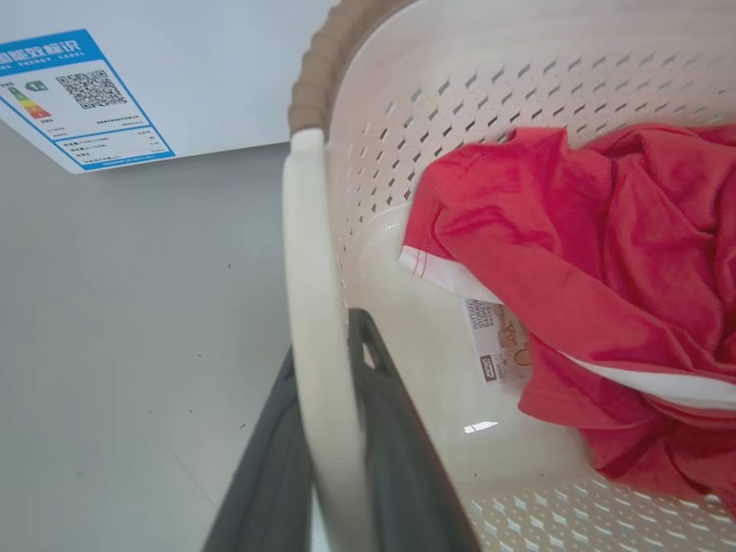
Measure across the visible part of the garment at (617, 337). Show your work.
Physical size ≈ 19.2 cm
Edges: (617, 131), (617, 481)
Apparent size = 481 − 131 = 350 px
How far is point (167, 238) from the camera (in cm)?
24.2
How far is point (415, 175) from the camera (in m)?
0.21
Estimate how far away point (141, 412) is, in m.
0.23
